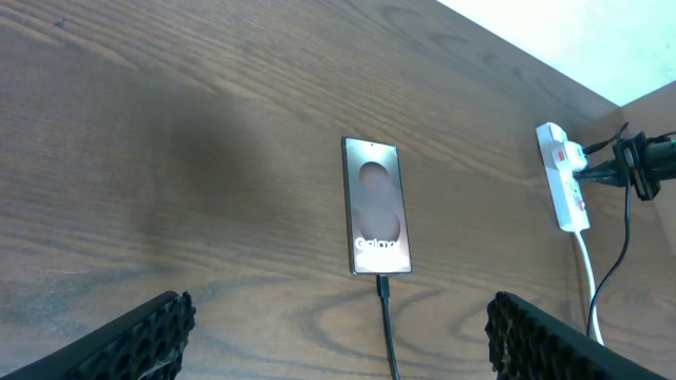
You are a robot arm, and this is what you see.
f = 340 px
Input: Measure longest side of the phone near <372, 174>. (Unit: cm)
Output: 15.9 centimeters
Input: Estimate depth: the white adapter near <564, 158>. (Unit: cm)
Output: 58.7 centimeters
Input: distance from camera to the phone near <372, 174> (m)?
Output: 0.412 meters
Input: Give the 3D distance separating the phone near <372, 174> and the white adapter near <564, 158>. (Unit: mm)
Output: 391 millimeters
